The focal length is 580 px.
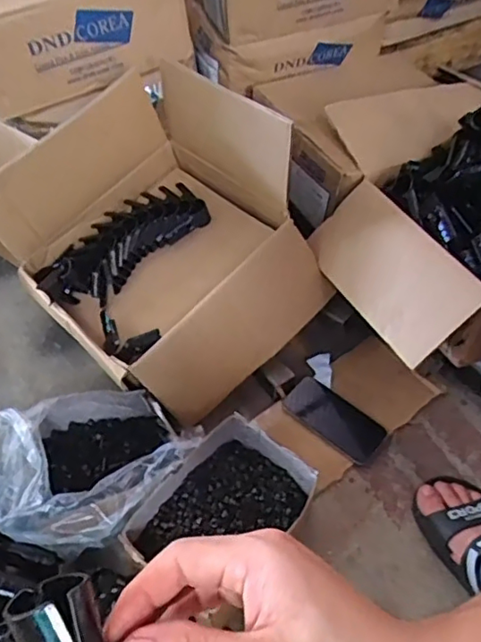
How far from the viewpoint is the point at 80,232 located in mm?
949

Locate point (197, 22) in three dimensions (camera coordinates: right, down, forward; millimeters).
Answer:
(-78, -537, 1054)

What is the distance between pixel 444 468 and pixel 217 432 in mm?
325

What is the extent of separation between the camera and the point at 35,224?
0.873 m

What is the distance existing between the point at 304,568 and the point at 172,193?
30.57 inches

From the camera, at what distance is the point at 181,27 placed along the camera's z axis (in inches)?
35.60

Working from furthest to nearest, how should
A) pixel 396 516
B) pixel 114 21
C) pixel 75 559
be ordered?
pixel 114 21, pixel 396 516, pixel 75 559

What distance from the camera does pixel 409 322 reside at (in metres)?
0.739

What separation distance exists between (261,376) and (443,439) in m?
0.277

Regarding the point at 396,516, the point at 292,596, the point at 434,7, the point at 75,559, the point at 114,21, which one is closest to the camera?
the point at 292,596

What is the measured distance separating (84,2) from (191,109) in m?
0.202

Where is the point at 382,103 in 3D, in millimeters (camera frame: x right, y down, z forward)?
(218, -334, 891)

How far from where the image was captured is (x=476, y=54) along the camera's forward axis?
1.266 m

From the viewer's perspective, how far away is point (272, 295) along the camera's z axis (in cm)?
83.5

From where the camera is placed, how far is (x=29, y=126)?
3.037 feet

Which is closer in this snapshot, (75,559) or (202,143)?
(75,559)

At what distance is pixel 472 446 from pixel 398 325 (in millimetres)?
228

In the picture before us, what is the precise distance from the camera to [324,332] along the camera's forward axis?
2.960ft

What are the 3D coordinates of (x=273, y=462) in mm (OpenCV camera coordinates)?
(43, 187, 757)

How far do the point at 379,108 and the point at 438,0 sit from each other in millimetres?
392

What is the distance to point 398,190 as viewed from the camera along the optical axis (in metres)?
0.836

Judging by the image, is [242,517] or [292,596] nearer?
[292,596]

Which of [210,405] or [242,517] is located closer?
[242,517]
